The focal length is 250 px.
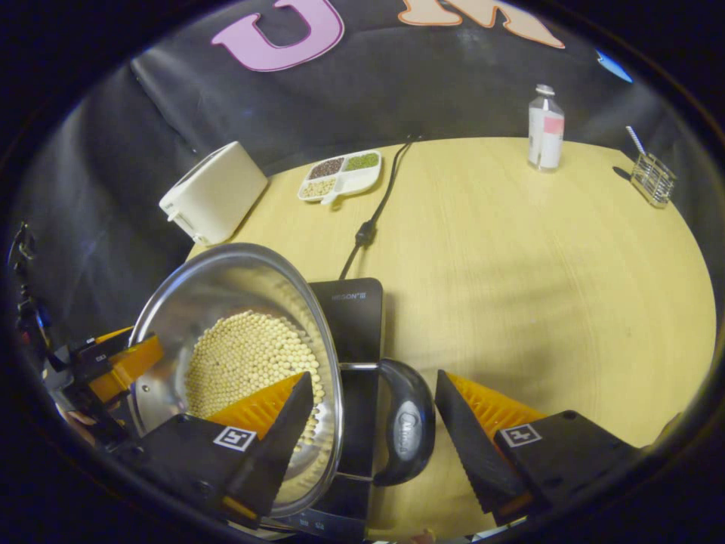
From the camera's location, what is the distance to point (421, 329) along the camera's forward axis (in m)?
0.221

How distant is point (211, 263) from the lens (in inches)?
7.95

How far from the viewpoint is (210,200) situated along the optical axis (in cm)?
35.3

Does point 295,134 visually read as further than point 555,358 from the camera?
Yes

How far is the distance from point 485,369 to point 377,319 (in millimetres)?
111

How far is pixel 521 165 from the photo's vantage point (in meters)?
0.324

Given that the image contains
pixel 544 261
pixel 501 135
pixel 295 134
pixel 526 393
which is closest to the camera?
pixel 526 393

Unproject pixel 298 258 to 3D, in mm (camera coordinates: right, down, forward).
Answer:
(-88, -21, 325)

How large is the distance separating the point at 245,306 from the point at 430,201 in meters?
0.283

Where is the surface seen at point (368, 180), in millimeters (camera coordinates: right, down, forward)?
(9, -167, 367)

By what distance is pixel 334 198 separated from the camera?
1.176 feet

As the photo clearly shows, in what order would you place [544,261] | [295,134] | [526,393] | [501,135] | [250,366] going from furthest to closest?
[295,134] → [501,135] → [544,261] → [250,366] → [526,393]

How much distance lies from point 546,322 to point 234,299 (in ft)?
1.026

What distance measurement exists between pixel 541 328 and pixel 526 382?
61mm

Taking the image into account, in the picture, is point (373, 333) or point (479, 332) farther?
point (479, 332)

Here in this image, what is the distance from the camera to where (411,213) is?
1.044 ft

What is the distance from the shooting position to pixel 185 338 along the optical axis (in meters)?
0.218

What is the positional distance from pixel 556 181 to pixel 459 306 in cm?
31.4

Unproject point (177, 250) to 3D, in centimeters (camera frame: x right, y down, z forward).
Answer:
(-48.7, -6.8, 50.1)

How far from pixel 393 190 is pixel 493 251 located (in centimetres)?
19.4

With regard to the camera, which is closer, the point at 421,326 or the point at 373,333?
the point at 373,333

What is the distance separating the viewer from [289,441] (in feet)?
0.278

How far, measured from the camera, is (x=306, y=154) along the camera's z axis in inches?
20.99
